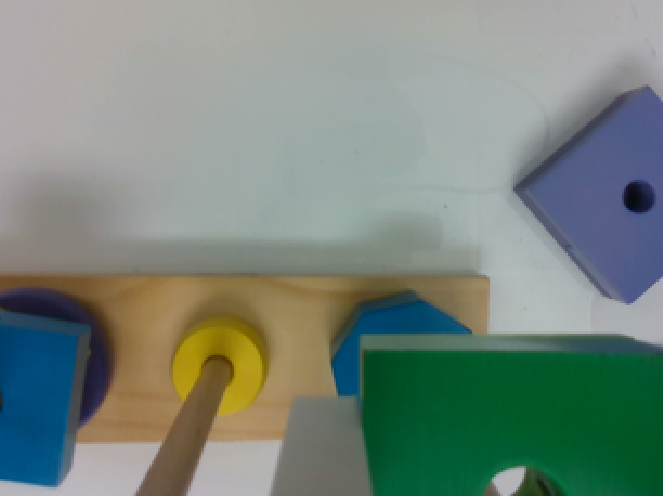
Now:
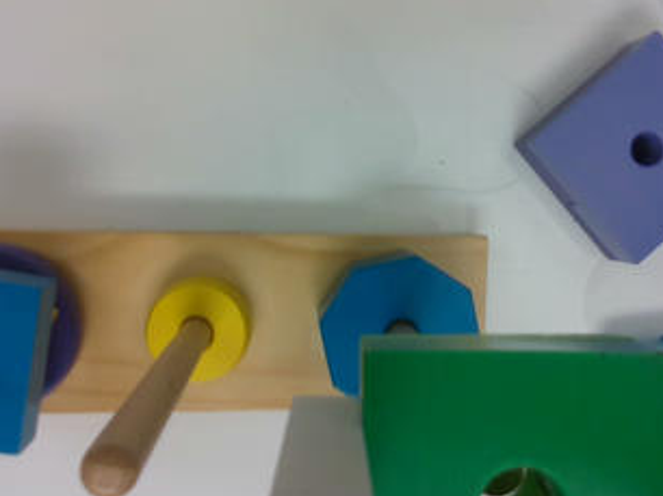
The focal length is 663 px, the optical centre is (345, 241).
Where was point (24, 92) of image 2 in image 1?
[58, 145]
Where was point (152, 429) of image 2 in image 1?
[184, 480]
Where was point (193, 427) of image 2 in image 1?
[214, 455]
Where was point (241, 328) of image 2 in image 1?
[259, 365]
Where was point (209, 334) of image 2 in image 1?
[229, 372]
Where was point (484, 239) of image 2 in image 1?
[485, 280]
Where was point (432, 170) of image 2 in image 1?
[437, 213]
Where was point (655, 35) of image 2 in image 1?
[646, 89]
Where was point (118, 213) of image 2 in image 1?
[144, 256]
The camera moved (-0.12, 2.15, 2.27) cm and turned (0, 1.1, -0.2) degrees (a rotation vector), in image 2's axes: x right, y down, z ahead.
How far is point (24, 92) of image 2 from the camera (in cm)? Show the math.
Same point in image 1: (58, 145)
Lens distortion: small
With the camera's turn undone = (58, 145) rotated by (0, -1.1, 0.2) degrees = (43, 143)
Disparity in y = 143 - 92 = 51 px
Pixels from centre = 143 - 241 = -98 px
Depth = (focal length × move down - pixels from centre × move ahead) / disparity = (663 × 2.15 - (-98) × 2.27) / 51 = (1425.45 - (-222.46)) / 51 = 1647.91 / 51 = 32.3 cm
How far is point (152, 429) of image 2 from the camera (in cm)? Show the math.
Same point in image 1: (184, 480)
Lens distortion: small
With the camera's turn undone = (184, 480) rotated by (0, -1.1, 0.2) degrees = (170, 481)
Disparity in y = 481 - 429 = 52 px
Pixels from centre = 481 - 241 = 240 px
Depth = (focal length × move down - pixels from centre × move ahead) / disparity = (663 × 2.15 - 240 × 2.27) / 52 = (1425.45 - 544.8) / 52 = 880.65 / 52 = 16.9 cm
